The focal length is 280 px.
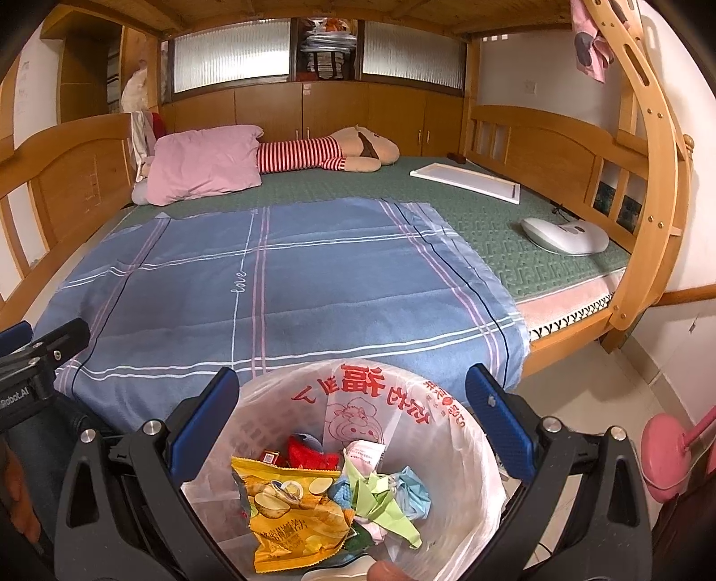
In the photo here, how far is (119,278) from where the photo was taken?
1.516 ft

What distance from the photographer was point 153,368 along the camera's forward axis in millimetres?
300

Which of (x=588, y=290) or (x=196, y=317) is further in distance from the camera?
(x=588, y=290)

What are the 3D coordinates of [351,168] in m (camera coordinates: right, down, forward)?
(-0.013, -0.543, 1.137)

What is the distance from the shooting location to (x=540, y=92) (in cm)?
88.8

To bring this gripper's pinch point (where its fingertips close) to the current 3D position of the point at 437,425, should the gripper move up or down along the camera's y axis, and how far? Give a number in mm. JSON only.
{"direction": "down", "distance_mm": 93}

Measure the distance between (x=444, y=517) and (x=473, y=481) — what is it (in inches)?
3.73

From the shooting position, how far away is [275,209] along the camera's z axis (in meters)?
0.75

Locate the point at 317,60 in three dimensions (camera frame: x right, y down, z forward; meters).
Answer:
(-0.225, -1.412, 1.233)

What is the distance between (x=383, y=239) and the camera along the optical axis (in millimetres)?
607

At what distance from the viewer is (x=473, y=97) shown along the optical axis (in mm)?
1350

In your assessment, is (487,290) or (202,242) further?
(202,242)

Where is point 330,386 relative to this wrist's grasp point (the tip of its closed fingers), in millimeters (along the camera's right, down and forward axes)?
(-27, 66, 155)

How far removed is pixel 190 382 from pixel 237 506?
0.551ft

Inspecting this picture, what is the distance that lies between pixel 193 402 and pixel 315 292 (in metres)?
0.38

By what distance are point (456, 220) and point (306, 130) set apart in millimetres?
1109

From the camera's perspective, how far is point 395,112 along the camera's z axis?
1408mm

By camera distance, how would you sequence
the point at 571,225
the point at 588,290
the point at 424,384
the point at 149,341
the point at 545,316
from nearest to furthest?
the point at 424,384 < the point at 149,341 < the point at 545,316 < the point at 588,290 < the point at 571,225

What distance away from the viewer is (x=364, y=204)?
769mm

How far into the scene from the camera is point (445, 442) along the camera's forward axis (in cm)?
22.5

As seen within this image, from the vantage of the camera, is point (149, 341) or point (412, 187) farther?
point (412, 187)

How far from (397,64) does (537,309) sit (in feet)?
5.37

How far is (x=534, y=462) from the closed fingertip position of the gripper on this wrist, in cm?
9.1

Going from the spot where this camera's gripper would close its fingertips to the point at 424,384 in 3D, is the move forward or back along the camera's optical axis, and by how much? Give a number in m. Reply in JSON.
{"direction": "forward", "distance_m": 0.116}

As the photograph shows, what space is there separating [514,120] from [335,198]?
1158mm

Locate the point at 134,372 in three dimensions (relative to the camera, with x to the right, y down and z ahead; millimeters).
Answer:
(-314, 117, 288)

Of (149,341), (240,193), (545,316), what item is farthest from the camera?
(240,193)
